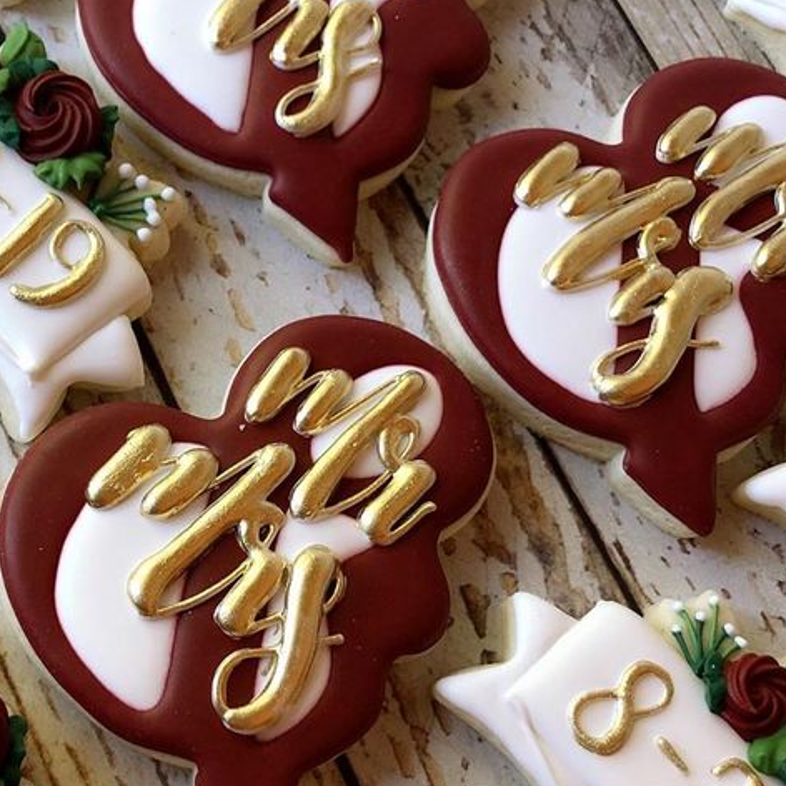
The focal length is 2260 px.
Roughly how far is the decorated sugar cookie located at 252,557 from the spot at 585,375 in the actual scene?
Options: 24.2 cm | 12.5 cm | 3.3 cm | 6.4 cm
6.4 cm
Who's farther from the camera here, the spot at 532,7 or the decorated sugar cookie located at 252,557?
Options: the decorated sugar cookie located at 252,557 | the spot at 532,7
the spot at 532,7
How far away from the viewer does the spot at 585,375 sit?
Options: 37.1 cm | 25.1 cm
37.1 cm
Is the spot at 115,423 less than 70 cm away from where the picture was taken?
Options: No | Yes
Yes
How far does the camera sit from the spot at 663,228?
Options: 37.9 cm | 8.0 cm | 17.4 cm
37.9 cm
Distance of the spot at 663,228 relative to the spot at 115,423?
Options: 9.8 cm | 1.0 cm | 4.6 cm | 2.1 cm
9.8 cm
